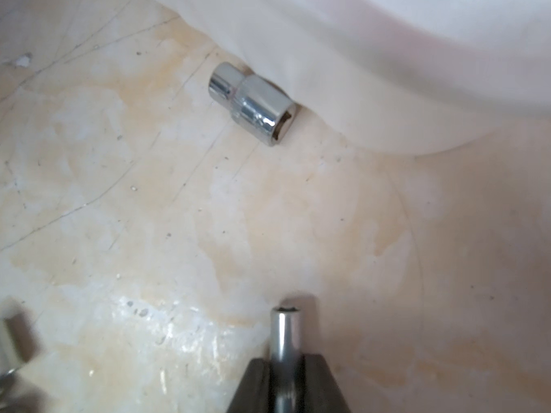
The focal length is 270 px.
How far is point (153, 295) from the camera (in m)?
0.106
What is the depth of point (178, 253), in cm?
10.6
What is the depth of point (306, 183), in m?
0.104
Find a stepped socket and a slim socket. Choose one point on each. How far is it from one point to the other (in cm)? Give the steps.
Stepped socket: at (251, 104), depth ≈ 9.1 cm
Slim socket: at (285, 333), depth ≈ 8.9 cm
Offset across the image ≈ 7.1 cm
Depth offset = 9.1 - 8.9 = 0.2 cm
Straight-line distance = √(offset across the image² + depth offset²) = √(7.1² + 0.2²) = 7.1 cm
